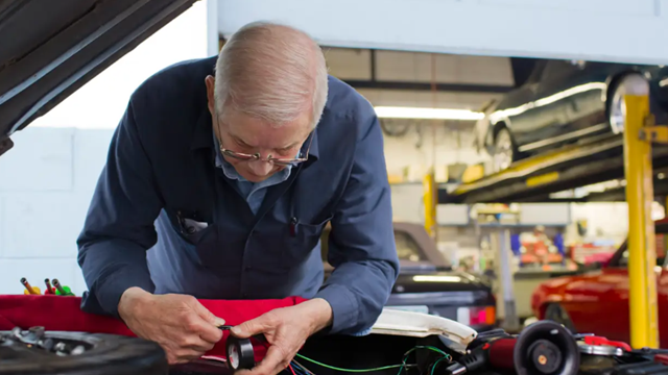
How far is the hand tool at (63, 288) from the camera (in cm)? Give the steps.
Opposite edges: (51, 280), (74, 295)
Real size across the line of sight ~ 6.6 cm
Size in pixels = sqrt((74 - 51)**2 + (295 - 280)**2) = 27 px
Focal length ~ 660 px
Distance from the camera = focal length * real size / size in pixels = 660 * 6.6 / 27 = 161.3 cm
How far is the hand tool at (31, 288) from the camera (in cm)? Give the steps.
Opposite edges: (20, 279), (40, 294)
Real size across the line of sight ~ 6.2 cm
Size in pixels = sqrt((40 - 20)**2 + (294 - 279)**2) = 25 px
Distance from the camera = focal length * real size / size in pixels = 660 * 6.2 / 25 = 163.7 cm
